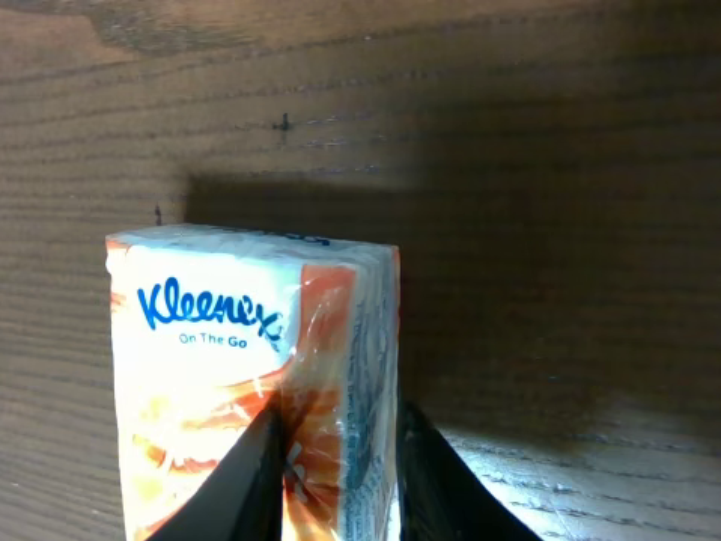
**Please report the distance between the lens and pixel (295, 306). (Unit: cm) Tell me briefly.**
8.0 cm or so.

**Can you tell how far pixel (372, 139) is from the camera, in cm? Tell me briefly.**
It's about 9.7 cm away.

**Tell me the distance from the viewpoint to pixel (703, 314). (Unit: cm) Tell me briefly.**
That's 8.7 cm.

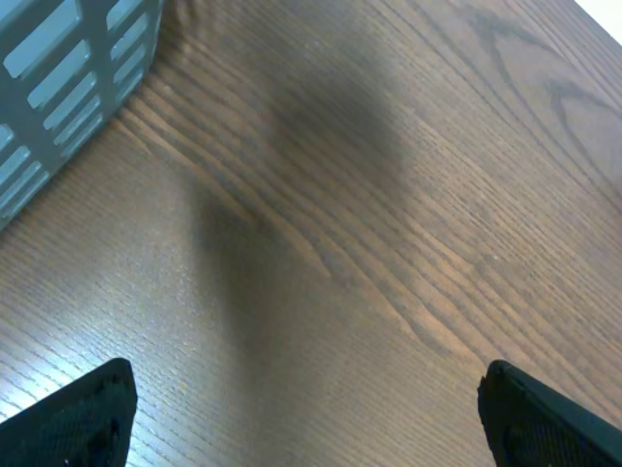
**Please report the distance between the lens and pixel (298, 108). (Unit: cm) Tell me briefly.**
29.0 cm or so.

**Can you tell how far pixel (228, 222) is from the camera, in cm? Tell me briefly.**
It's about 26.3 cm away.

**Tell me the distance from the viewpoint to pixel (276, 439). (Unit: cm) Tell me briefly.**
That's 25.3 cm.

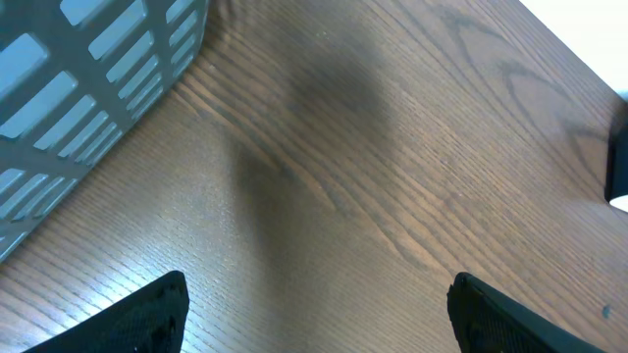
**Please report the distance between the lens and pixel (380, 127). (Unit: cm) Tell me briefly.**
30.5 cm or so.

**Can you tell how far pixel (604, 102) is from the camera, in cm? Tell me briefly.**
It's about 41.5 cm away.

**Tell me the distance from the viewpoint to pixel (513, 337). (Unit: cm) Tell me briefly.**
That's 6.4 cm.

